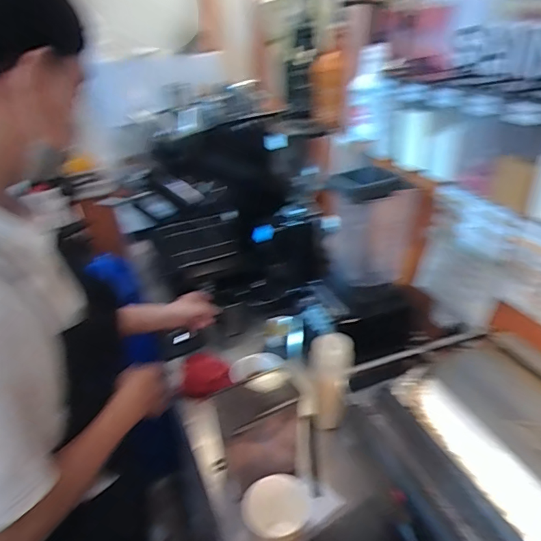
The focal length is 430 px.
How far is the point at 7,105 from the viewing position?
0.43 m

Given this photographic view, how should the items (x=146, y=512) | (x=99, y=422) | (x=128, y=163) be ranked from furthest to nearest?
(x=128, y=163)
(x=146, y=512)
(x=99, y=422)

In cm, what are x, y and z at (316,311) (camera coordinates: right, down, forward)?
(10.5, 9.3, 97.3)

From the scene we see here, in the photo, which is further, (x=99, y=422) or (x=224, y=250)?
(x=224, y=250)

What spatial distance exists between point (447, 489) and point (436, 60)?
32.45 inches

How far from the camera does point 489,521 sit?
1.777 ft

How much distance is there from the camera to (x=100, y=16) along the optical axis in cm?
143.7

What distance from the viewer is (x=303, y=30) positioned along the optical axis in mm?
1312

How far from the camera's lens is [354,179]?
0.85 metres

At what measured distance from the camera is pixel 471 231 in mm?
856

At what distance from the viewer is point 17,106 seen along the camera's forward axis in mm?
441

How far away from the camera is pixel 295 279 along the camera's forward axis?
1.25 metres

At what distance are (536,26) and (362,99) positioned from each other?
41.1cm

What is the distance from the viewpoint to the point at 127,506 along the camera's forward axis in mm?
1415

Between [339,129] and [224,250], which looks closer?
[339,129]

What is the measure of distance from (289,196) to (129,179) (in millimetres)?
841

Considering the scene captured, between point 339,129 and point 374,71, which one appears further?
point 339,129

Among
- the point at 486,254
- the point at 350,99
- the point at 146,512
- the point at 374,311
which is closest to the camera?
the point at 486,254

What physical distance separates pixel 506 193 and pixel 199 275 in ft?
2.83

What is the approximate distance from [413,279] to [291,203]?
13.98 inches

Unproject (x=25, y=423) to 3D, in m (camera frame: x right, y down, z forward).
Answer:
(-0.239, 0.149, 0.418)

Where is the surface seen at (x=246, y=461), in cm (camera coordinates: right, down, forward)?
(-3.9, 30.7, 69.0)

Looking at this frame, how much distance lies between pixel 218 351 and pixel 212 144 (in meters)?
0.55
